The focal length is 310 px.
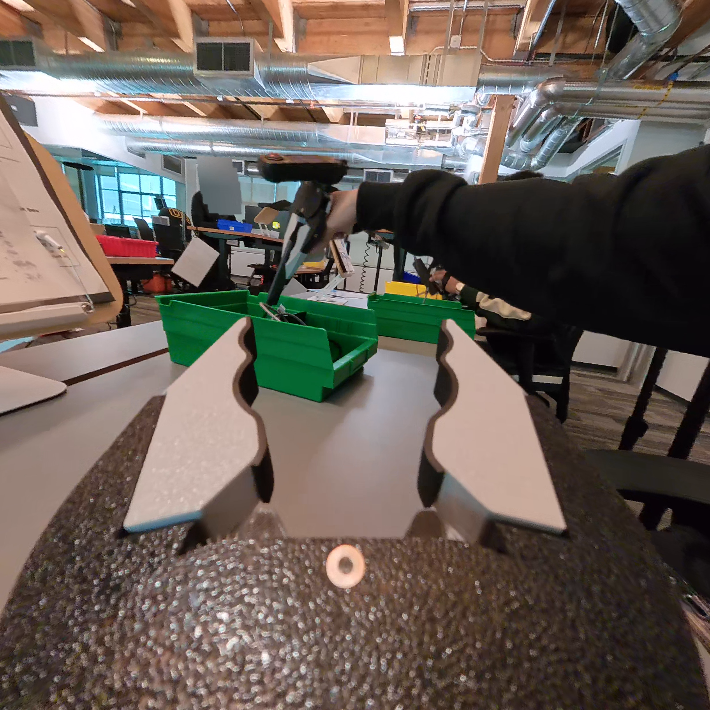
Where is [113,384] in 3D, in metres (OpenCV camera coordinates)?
(-0.310, 0.036, 0.397)

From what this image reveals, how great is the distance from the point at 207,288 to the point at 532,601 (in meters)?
3.91

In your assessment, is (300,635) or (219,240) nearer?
(300,635)

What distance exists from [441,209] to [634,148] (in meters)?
4.13

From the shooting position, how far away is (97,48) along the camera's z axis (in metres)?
3.87

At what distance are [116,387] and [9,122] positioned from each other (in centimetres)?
31.2

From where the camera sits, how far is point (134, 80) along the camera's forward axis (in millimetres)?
3507

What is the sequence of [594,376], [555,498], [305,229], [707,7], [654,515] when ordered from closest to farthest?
[555,498] → [305,229] → [654,515] → [707,7] → [594,376]

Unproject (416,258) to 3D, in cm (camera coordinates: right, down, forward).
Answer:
(28.8, -45.9, 146.5)

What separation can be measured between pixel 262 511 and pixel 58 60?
5953mm

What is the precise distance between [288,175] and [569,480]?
463 mm

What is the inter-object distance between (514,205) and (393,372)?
0.31 metres

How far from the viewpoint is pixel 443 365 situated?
10.4 centimetres

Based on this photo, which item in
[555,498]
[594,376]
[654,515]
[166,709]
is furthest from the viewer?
[594,376]

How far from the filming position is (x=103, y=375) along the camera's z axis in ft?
1.36

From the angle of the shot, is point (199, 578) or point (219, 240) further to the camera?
point (219, 240)

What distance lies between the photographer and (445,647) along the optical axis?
1.69 inches

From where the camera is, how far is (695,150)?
26.7 centimetres

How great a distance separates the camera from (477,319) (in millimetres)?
1103

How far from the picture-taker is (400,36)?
305.8 cm

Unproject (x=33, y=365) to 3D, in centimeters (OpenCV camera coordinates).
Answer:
(-44.1, 1.3, 42.1)

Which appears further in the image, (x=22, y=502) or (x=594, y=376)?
(x=594, y=376)

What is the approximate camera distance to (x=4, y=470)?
239 millimetres
